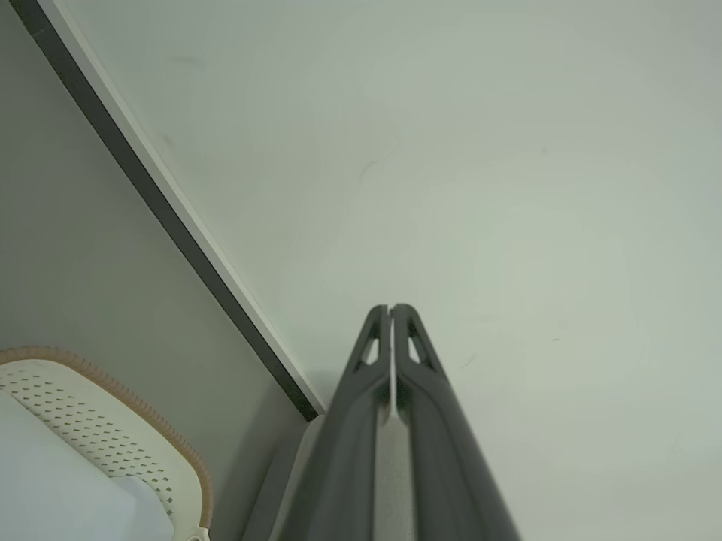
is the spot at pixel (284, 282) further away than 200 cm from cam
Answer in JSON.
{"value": false}
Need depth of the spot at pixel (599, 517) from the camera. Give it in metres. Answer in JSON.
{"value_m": 1.007}
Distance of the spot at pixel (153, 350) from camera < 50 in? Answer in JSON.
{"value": true}
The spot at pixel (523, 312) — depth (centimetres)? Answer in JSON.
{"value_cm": 62.4}
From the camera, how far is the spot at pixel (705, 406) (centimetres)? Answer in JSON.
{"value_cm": 68.6}
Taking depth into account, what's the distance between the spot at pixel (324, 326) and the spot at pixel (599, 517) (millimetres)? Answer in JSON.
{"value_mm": 994}
